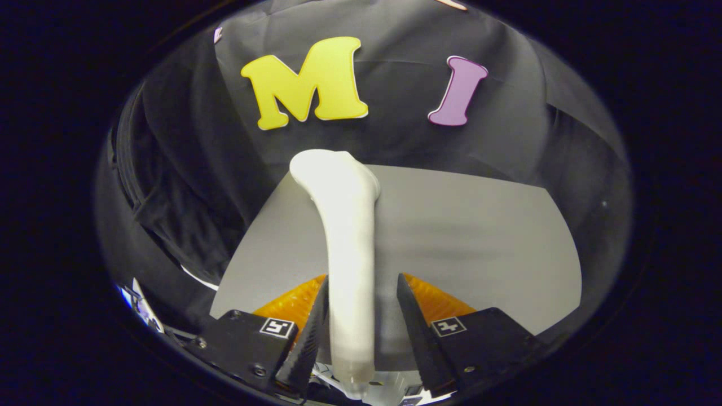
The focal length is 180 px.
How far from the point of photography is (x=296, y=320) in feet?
0.238

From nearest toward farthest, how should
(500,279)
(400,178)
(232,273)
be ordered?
(500,279)
(232,273)
(400,178)

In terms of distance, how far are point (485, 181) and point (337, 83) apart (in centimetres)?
50.0

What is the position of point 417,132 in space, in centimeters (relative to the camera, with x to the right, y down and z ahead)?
(17.5, -28.4, 55.5)

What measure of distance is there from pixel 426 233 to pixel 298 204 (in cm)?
16.3

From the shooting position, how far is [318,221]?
0.204m

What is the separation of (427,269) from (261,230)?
0.643ft

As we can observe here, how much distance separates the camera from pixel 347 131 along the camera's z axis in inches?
22.57

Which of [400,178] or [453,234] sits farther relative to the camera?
[400,178]

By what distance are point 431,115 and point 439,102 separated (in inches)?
2.48

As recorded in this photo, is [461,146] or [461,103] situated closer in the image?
[461,103]

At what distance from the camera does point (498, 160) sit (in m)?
0.546

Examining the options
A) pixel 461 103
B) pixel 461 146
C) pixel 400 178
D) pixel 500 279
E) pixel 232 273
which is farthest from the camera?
pixel 461 146

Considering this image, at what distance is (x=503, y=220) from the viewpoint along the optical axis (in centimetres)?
17.7

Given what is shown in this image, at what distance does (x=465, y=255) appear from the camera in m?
0.154

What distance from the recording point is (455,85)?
38.1 cm

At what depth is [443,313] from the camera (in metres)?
0.076

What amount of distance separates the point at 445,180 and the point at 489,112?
463 millimetres

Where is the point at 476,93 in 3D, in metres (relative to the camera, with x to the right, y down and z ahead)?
(0.355, -0.411, 0.384)

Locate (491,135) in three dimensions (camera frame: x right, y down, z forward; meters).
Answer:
(0.442, -0.284, 0.481)

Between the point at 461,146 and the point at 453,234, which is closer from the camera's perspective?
the point at 453,234

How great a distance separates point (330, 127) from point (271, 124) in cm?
23.6

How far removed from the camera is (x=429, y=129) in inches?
21.18
